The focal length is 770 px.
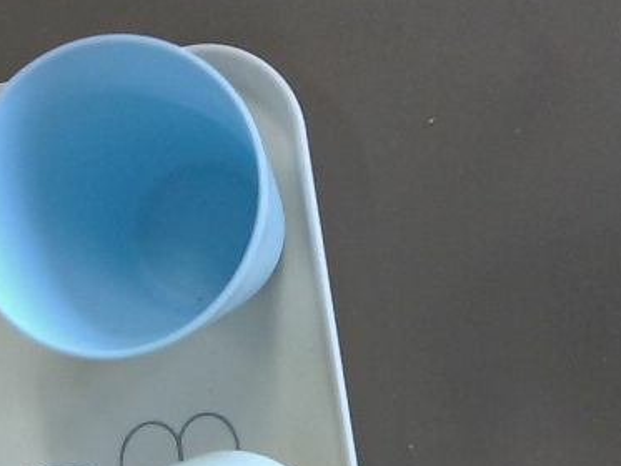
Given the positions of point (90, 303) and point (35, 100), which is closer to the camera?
point (35, 100)

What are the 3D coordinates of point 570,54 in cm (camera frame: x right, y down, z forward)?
(8.4, -5.8, 25.2)

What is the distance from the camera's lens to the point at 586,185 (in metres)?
0.247

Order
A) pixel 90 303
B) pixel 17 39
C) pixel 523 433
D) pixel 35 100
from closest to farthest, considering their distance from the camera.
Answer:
pixel 35 100, pixel 90 303, pixel 523 433, pixel 17 39

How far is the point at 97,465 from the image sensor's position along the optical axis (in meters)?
0.259

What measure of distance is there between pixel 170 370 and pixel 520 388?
4.50 inches

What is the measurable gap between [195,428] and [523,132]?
5.73 inches

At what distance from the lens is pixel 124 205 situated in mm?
254

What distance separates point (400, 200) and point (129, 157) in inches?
3.49

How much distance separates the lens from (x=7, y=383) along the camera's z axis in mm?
267

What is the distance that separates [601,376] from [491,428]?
3.7 cm

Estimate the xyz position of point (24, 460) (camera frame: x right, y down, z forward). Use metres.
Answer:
(-0.099, 0.079, 0.263)

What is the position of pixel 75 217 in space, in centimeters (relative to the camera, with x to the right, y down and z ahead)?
(-7.0, -0.5, 22.8)

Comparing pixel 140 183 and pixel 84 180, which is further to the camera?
pixel 140 183

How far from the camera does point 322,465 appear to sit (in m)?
0.248

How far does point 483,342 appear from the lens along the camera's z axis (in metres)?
0.247

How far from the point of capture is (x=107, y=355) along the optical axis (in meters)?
0.175

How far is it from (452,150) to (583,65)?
0.049 meters

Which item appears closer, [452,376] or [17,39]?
[452,376]

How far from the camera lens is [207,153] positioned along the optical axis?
25.4 cm

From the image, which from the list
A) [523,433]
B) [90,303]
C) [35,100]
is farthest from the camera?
[523,433]

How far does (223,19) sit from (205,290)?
0.313ft

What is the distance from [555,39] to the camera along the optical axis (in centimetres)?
25.4
